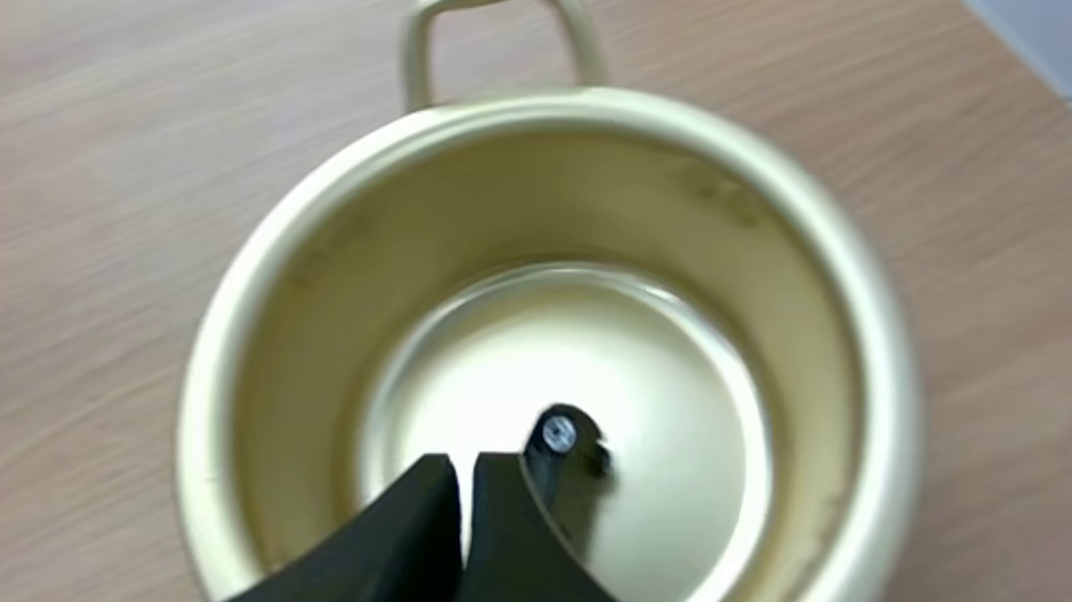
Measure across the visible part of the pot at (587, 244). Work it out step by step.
Physical span ≈ 16.1 cm
Edge pixels: (237, 258), (918, 400)
Span in the image = sqrt((918 - 237)^2 + (400 - 258)^2) = 696 px
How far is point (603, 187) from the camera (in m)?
0.217
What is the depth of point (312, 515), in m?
0.194
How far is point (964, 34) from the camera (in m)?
0.297
